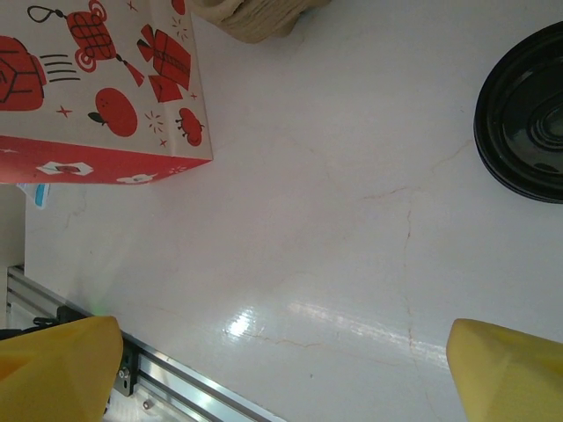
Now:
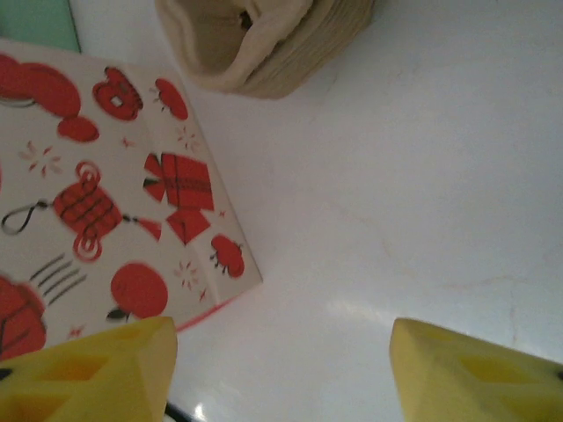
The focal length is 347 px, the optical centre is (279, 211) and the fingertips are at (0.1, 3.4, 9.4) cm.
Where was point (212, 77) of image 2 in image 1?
[209, 7]
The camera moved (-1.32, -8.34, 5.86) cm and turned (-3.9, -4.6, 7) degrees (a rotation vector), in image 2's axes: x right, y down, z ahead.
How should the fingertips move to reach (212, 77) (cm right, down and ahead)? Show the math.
Same point in image 1: (209, 7)
Lens distortion: small
Without the rotation = (209, 7) rotated by (3.9, 4.6, -7) degrees = (209, -14)
Disparity in y = -14 − 77 = -91 px
Pixels from centre = -14 − 211 = -225 px
Depth = (focal length × move down − pixels from centre × move ahead) ÷ disparity = (347 × (-8.34) − (-225) × 5.86) ÷ (-91) = (-2893.98 − (-1318.5)) ÷ (-91) = -1575.48 ÷ (-91) = 17.3 cm
Right of the camera = (x − centre x) × depth ÷ focal length = (212 − 279) × 17.3 ÷ 347 = -3.3 cm
Down from the camera = (y − centre y) × depth ÷ focal length = (77 − 211) × 17.3 ÷ 347 = -6.7 cm
From the fingertips = (right, down, depth) − fingertips = (-3.3, -6.7, 17.3) − (0.1, 3.4, 9.4) = (-3.4, -10.1, 7.9) cm
Between the fingers? no
